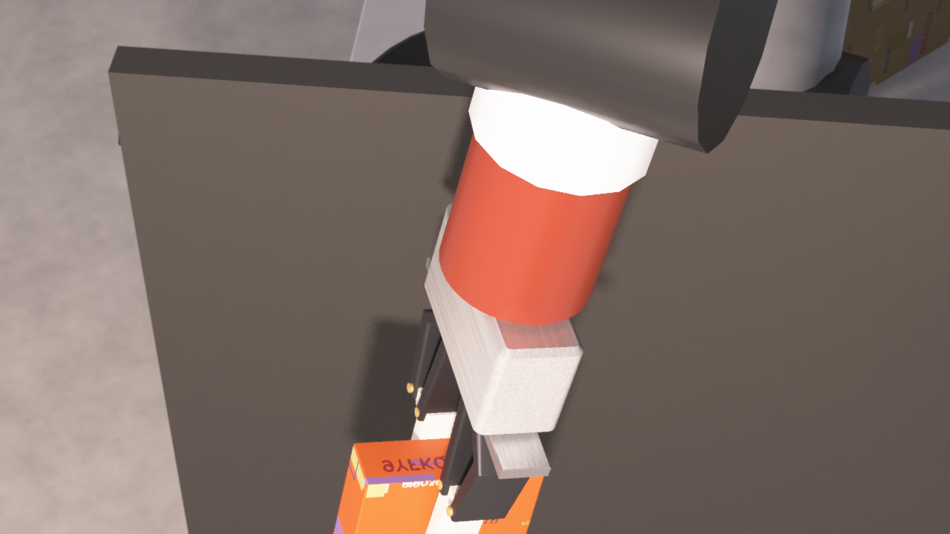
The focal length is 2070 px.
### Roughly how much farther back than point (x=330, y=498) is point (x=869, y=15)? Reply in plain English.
Around 0.37 m, I think.

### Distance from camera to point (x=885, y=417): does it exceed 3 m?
no

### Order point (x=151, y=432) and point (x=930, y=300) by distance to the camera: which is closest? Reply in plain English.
Point (x=930, y=300) is nearer the lens.

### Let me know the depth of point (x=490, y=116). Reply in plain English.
It's about 0.78 m away.

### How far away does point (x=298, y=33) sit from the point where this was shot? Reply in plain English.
2.71 m from the camera.

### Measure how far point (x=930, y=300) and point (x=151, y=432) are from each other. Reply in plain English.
I'd say 1.34 m.

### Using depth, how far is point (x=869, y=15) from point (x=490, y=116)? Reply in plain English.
approx 0.86 m

